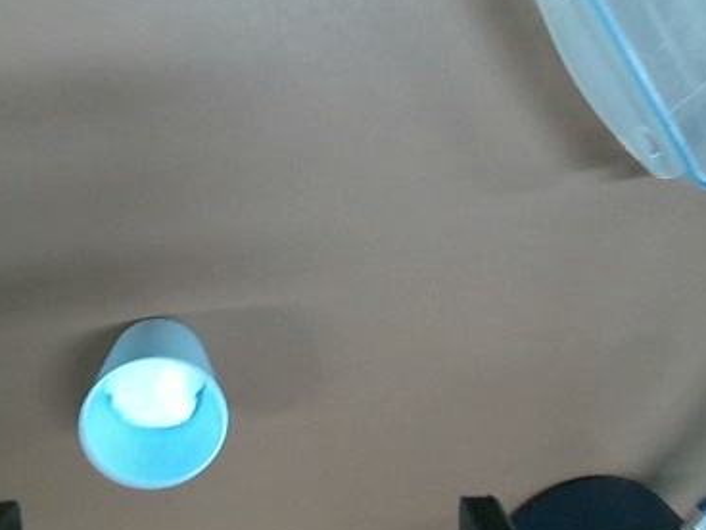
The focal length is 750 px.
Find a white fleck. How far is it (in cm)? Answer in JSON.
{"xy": [156, 404], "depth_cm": 44.1}
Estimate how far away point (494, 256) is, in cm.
48.1
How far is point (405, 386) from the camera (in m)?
0.498
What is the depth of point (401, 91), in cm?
44.1
